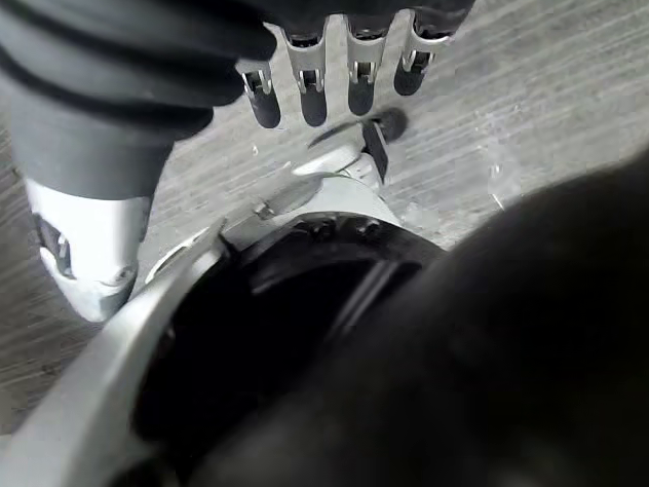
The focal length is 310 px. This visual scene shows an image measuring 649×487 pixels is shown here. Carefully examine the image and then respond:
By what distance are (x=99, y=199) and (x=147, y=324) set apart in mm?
110

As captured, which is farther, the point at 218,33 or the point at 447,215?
the point at 447,215

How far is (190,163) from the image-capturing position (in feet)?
2.412

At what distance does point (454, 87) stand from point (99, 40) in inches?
24.35

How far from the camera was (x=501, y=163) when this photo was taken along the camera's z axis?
59.4cm

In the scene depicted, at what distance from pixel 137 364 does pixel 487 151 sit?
670 mm

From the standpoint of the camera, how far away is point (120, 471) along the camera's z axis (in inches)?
1.05

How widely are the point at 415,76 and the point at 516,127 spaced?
0.498 metres

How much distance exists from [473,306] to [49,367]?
1.514 meters

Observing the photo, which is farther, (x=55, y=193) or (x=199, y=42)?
(x=55, y=193)

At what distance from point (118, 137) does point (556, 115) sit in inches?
26.71

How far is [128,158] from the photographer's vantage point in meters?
0.111

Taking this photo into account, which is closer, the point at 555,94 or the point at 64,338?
the point at 555,94

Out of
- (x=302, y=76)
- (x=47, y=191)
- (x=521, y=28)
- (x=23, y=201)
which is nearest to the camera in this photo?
(x=47, y=191)

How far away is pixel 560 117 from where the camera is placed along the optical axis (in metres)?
0.555

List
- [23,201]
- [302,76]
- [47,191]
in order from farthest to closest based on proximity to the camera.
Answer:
[23,201] → [302,76] → [47,191]

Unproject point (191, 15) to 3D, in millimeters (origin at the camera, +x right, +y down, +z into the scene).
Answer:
(-33, -57, 79)

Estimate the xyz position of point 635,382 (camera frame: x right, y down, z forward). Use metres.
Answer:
(0.025, 0.011, 0.025)

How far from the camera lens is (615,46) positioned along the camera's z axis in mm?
515

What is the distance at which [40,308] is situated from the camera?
0.996m

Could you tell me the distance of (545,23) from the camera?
1.721 feet

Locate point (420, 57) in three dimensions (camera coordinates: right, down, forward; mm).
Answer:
(49, -95, 165)

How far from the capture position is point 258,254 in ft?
0.229
